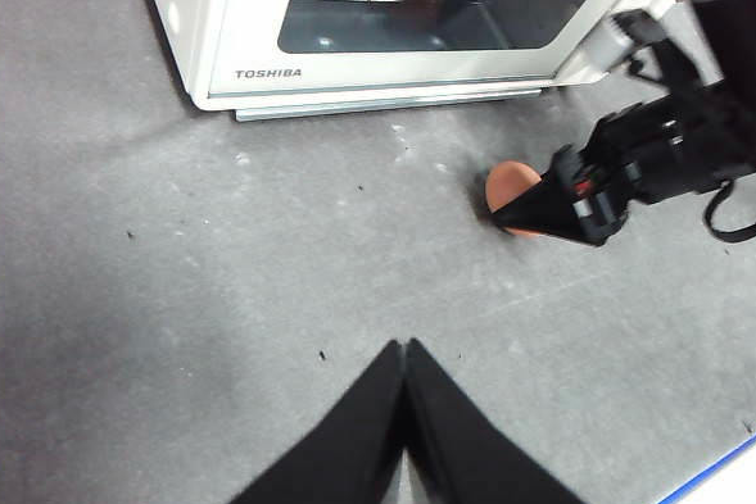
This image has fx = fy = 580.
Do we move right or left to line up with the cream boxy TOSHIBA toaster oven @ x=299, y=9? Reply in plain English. Going by the photo, left.
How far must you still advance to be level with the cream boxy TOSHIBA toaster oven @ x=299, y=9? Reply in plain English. About 228 mm along the axis.
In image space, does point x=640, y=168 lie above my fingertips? Yes.
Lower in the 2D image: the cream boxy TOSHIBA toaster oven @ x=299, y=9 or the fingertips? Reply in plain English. The fingertips are lower in the 2D image.
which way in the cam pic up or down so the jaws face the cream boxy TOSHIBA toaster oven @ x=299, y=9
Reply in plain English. Up, as the camera sees it.
